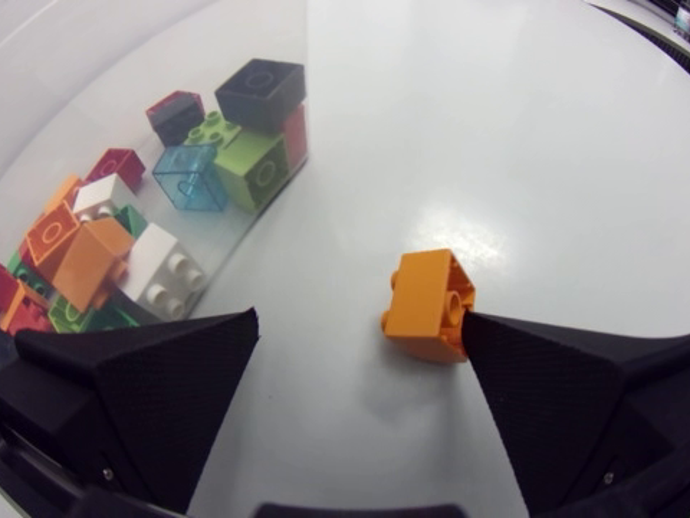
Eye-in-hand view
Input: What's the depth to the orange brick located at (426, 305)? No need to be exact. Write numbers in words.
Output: nine centimetres
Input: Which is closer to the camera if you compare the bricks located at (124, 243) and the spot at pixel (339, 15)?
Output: the bricks located at (124, 243)
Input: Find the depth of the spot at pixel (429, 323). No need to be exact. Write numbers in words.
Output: nine centimetres
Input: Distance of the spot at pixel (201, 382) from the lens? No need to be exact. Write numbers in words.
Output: seven centimetres
